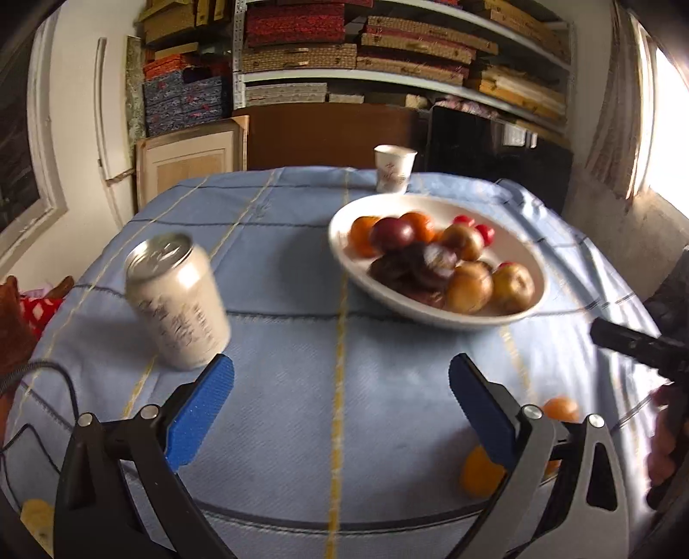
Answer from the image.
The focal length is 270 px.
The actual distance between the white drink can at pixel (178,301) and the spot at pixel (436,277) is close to nineteen centimetres.
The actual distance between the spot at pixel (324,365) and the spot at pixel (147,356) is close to fifteen centimetres.
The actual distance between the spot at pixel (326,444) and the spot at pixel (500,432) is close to eleven centimetres.
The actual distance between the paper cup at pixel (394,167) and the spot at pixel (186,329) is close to forty centimetres.
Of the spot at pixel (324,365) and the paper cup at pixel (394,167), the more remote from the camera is the paper cup at pixel (394,167).
